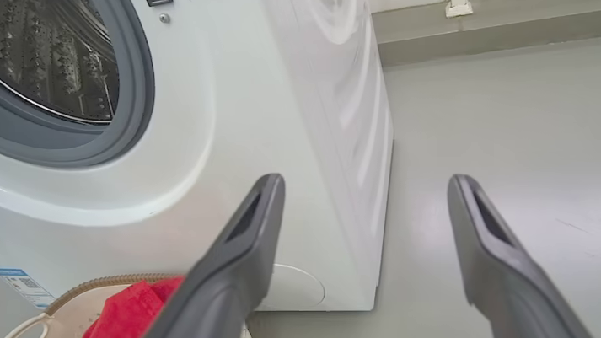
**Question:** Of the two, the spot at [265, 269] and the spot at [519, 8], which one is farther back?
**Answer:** Measured from the camera, the farther of the spot at [265, 269] and the spot at [519, 8] is the spot at [519, 8].

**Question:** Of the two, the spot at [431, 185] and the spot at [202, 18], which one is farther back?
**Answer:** Measured from the camera, the farther of the spot at [431, 185] and the spot at [202, 18] is the spot at [431, 185].

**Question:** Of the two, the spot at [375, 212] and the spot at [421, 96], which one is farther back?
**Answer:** Measured from the camera, the farther of the spot at [375, 212] and the spot at [421, 96] is the spot at [421, 96].

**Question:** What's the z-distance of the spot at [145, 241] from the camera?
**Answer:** In camera coordinates, the spot at [145, 241] has a depth of 0.560 meters.

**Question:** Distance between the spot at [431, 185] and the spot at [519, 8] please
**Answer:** The spot at [519, 8] lies at a distance from the spot at [431, 185] of about 0.690 meters.

